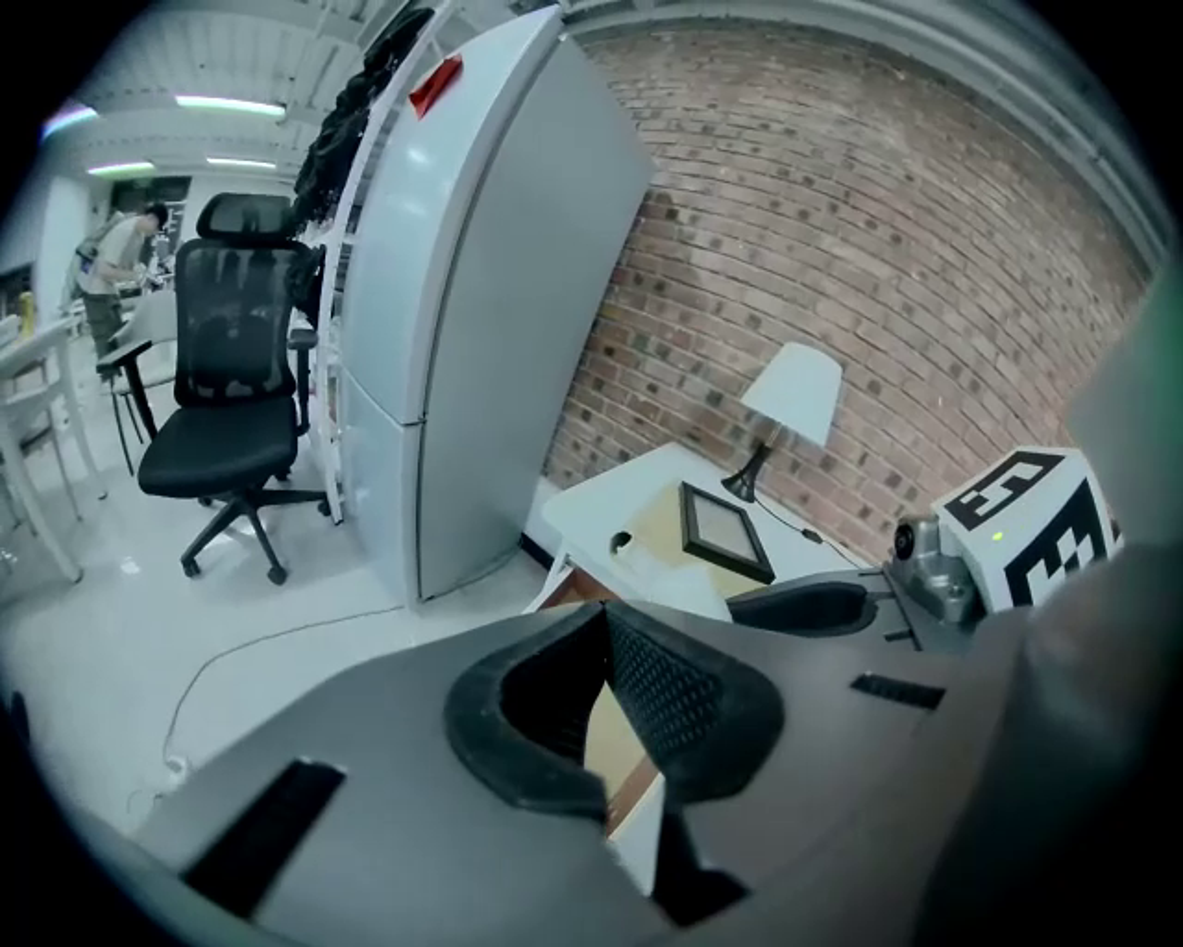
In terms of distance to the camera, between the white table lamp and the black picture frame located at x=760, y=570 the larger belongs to the white table lamp.
